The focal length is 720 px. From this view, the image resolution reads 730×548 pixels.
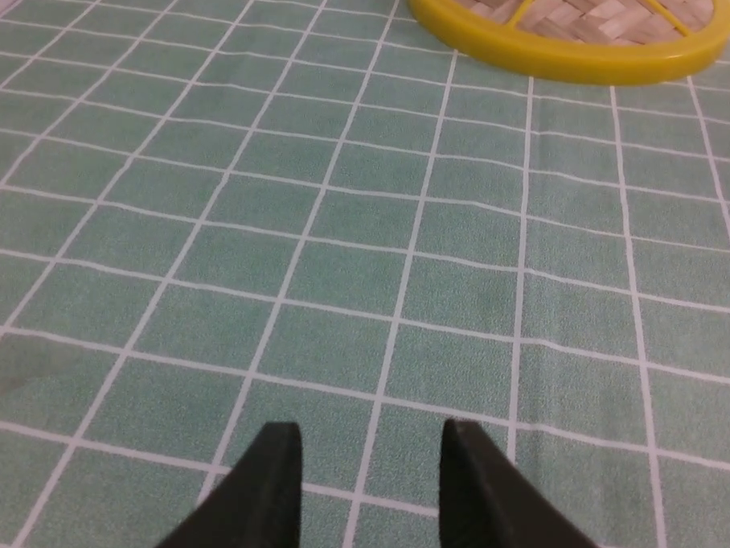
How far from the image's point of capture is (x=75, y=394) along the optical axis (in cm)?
25.9

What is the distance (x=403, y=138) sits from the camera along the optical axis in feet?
1.315

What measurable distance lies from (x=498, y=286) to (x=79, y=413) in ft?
0.582

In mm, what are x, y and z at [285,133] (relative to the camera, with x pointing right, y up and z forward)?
(-43, 77, 396)

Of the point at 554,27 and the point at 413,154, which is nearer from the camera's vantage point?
the point at 413,154

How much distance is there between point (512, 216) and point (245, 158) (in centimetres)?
13.9

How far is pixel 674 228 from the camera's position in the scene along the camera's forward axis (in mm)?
359

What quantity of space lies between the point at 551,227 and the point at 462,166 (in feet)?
0.199

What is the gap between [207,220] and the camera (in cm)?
33.6

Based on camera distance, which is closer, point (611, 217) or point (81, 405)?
point (81, 405)

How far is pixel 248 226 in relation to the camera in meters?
0.336

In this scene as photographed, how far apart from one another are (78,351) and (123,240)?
0.215 feet

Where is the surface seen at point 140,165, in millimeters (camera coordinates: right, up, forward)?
(-113, 55, 364)

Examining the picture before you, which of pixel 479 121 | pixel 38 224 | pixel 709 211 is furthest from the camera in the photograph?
pixel 479 121

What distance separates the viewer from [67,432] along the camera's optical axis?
0.810 ft

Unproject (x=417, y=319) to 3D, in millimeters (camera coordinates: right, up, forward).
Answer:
(22, -19, 300)

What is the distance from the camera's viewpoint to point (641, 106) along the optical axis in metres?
0.446

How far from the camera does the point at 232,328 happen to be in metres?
0.288

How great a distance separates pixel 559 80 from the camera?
0.462m

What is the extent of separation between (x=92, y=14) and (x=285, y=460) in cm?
46.5

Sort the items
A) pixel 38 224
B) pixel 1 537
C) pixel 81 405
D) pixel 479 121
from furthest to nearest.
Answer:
1. pixel 479 121
2. pixel 38 224
3. pixel 81 405
4. pixel 1 537

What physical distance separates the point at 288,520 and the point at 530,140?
34.6cm

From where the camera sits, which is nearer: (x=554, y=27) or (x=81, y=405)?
(x=81, y=405)
